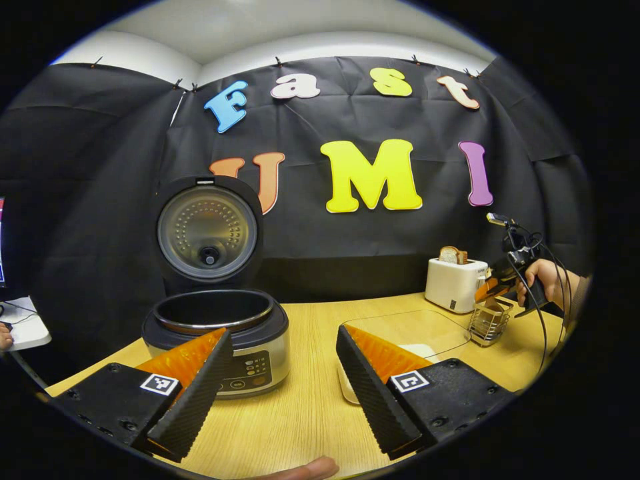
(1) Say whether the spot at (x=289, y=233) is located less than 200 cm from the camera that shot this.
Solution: Yes.
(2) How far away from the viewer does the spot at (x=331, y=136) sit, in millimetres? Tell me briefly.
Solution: The camera is separated from the spot at (x=331, y=136) by 677 mm.
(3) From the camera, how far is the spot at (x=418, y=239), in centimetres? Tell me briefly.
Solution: In camera coordinates, the spot at (x=418, y=239) has a depth of 66 cm.
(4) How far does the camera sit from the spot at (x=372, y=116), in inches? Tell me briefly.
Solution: The spot at (x=372, y=116) appears at a camera distance of 26 in.
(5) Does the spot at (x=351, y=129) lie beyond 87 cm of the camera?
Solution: No.
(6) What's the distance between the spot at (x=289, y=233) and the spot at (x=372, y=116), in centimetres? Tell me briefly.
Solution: The straight-line distance between the spot at (x=289, y=233) and the spot at (x=372, y=116) is 59 cm.
